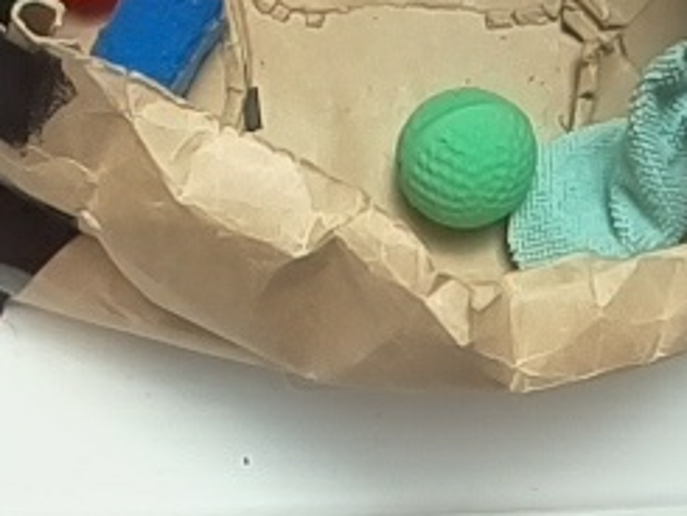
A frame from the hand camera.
Prompt: Would you mind estimating how wide the green ball is in millimetres? No need to be exact. Reply in plain English.
Response: That'd be about 41 mm.

Prompt: Estimate depth: the green ball. Give it in millimetres. No need to be exact. Reply in plain English.
Response: Around 267 mm.

